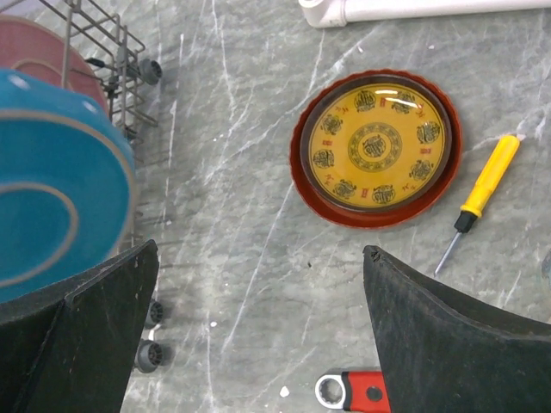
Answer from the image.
Q: distance between the point at column 128, row 166 and the red-brown plate at column 454, row 153?
Options: 0.287 meters | 0.589 meters
0.287 meters
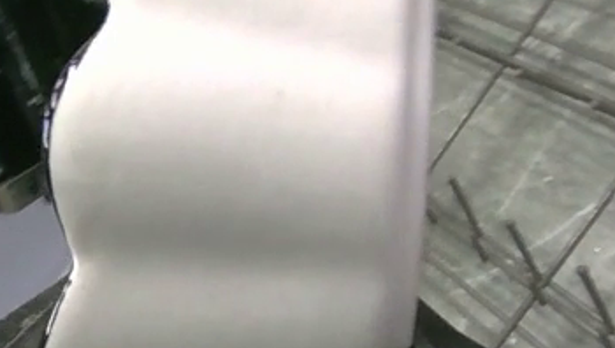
Q: distance between the point at column 92, row 319 and the white scalloped bowl at column 239, row 174?
Options: 0.006 meters | 0.013 meters | 0.025 meters | 0.003 meters
0.025 meters
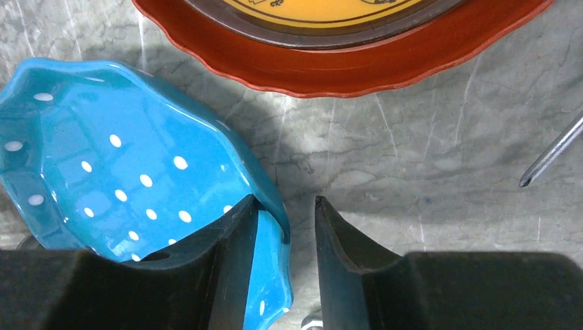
Q: distance between the screwdriver shaft at column 551, row 154 and the blue plate at column 124, row 171?
Options: 0.201 meters | 0.404 meters
0.201 meters
